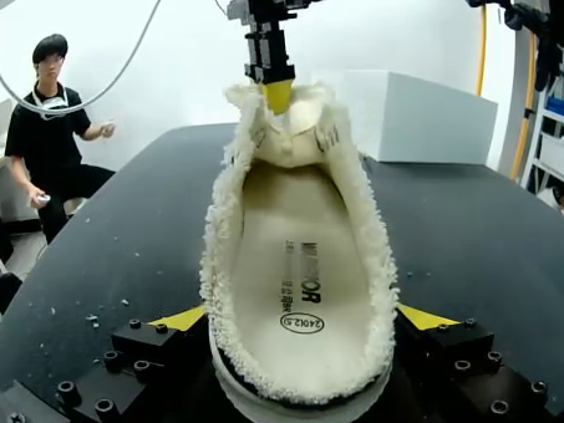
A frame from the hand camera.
measured depth of the spot at pixel column 118, row 96:
123.8 cm
depth to the spot at pixel column 413, row 245:
18.7 cm
depth reading for the spot at pixel column 397, row 136:
36.8 cm
the spot at pixel column 91, row 166 camera depth:
113.7 cm
the spot at pixel column 121, row 75 → the spot at pixel column 435, row 30 length:
190.2 cm
the spot at pixel column 121, row 75 z distance from camera:
117.2 cm
the spot at pixel column 217, row 50 → the spot at pixel column 413, row 245 length:
140.5 cm
distance the spot at pixel column 118, row 96 to the spot at pixel column 91, row 166:
44.8 cm
